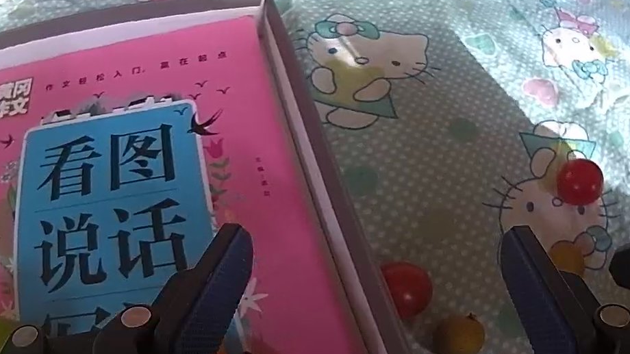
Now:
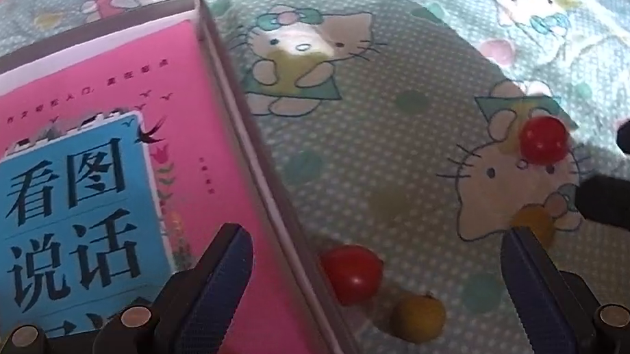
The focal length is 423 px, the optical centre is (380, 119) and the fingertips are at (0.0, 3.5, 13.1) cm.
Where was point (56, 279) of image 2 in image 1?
[91, 262]
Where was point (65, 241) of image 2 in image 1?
[104, 224]
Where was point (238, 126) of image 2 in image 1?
[298, 131]
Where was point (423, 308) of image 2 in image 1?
[466, 329]
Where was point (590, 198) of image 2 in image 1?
[627, 263]
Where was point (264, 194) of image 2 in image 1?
[321, 202]
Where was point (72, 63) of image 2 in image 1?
[122, 39]
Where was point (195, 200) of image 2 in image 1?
[250, 200]
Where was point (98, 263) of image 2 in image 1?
[140, 251]
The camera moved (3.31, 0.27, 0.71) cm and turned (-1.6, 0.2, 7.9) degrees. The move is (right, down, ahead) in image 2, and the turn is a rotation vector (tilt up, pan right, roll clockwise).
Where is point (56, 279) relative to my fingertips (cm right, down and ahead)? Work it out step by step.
In image 1: (91, 262)
Lens distortion: too large to triangulate
Depth by eye ≈ 15.3 cm
Right of the camera ≈ -16.1 cm
Down from the camera ≈ 7.9 cm
Offset = (right, down, depth) - fingertips = (-16.1, 7.9, 15.3) - (0.0, 3.5, 13.1) = (-16.1, 4.4, 2.2) cm
Between the fingers? no
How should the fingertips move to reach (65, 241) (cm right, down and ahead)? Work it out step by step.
In image 1: (104, 224)
Lens distortion: too large to triangulate
Depth by eye ≈ 16.6 cm
Right of the camera ≈ -16.2 cm
Down from the camera ≈ 6.2 cm
Offset = (right, down, depth) - fingertips = (-16.2, 6.2, 16.6) - (0.0, 3.5, 13.1) = (-16.2, 2.7, 3.5) cm
Between the fingers? no
